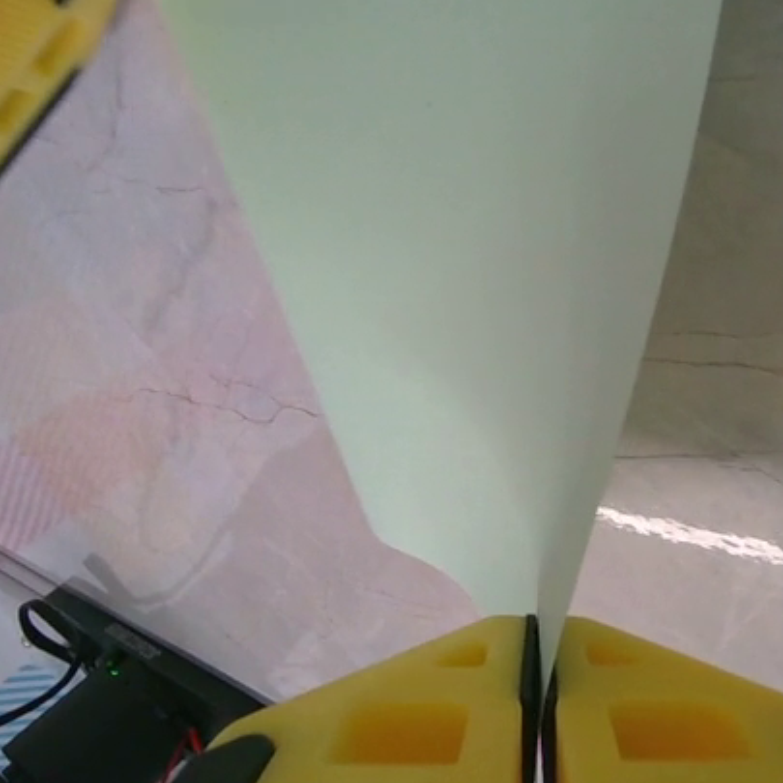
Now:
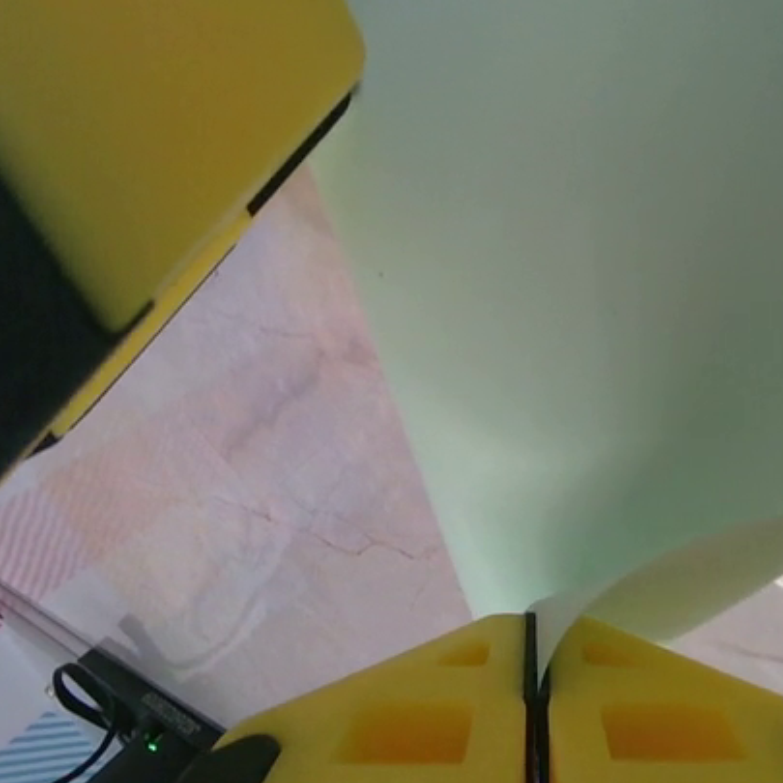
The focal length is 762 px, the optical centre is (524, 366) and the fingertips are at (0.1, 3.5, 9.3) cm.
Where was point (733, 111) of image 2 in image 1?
out of view
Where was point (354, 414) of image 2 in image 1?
[248, 266]
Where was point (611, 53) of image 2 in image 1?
out of view
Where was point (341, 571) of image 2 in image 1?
[258, 445]
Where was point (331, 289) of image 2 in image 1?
[210, 132]
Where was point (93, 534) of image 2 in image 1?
[46, 458]
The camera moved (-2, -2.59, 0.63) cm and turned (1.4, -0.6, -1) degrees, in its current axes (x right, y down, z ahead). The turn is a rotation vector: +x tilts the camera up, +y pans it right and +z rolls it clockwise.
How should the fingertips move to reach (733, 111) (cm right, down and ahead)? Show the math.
Match in image 1: out of view, so can't triangulate
Depth ≈ 7.4 cm
Right of the camera = (x - centre x) * depth / focal length = (733 - 524) * 7.4 / 762 = 2.0 cm
Down from the camera = (y - centre y) * depth / focal length = (111 - 366) * 7.4 / 762 = -2.5 cm
Offset = (right, down, depth) - fingertips = (2.0, -2.5, 7.4) - (0.1, 3.5, 9.3) = (1.9, -6.0, -1.9) cm
Between the fingers? no
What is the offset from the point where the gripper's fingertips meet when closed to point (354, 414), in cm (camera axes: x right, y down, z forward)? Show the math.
Match in image 1: (248, 266)
Lens distortion: small
With the camera's turn undone = (248, 266) rotated by (-1.4, 0.6, 1) degrees = (259, 281)
Disparity in y = 281 - 414 = -133 px
Pixels from centre = 281 - 366 = -85 px
Depth = (focal length * move down - pixels from centre * move ahead) / disparity = (762 * (-2.59) - (-85) * 0.63) / (-133) = (-1973.58 - (-53.55)) / (-133) = -1920.03 / (-133) = 14.4 cm
Right of the camera = (x - centre x) * depth / focal length = (354 - 524) * 14.4 / 762 = -3.2 cm
Down from the camera = (y - centre y) * depth / focal length = (414 - 366) * 14.4 / 762 = 0.9 cm
Offset = (right, down, depth) - fingertips = (-3.2, 0.9, 14.4) - (0.1, 3.5, 9.3) = (-3.3, -2.6, 5.1) cm
Between the fingers? no
